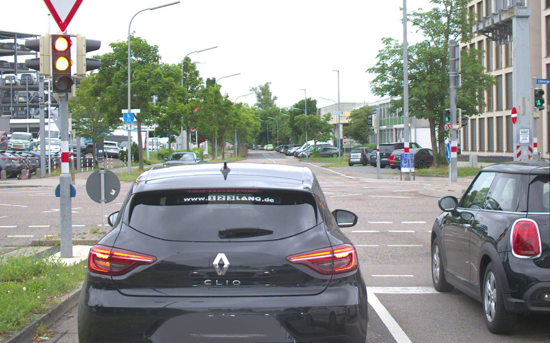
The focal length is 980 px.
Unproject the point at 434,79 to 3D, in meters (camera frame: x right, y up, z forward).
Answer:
(9.37, 5.14, 57.03)

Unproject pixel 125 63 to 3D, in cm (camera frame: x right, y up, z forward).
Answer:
(-844, 592, 5604)

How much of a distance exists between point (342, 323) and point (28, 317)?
11.2 ft

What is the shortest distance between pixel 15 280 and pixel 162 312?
5.71m

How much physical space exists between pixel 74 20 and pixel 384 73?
4547 cm

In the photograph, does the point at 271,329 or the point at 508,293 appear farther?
the point at 508,293

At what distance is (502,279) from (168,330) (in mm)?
3469

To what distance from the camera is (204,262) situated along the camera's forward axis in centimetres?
540

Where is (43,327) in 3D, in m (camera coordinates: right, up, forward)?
(-1.87, -1.29, 8.02)

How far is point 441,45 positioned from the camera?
58.1 m

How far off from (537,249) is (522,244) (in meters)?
0.12

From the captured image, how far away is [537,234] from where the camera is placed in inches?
305

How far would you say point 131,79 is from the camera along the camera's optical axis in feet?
181

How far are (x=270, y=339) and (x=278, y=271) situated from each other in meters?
0.37

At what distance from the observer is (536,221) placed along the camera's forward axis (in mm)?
7713

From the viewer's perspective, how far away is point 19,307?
835cm

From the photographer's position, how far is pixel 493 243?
25.4 ft

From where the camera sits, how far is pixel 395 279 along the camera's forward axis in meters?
11.7

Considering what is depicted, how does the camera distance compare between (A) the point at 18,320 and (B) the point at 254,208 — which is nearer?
(B) the point at 254,208

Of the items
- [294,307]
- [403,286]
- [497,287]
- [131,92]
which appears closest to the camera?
[294,307]

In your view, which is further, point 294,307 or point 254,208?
point 254,208

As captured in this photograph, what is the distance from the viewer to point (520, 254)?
744 cm

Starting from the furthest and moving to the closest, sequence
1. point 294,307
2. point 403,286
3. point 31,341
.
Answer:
point 403,286, point 31,341, point 294,307
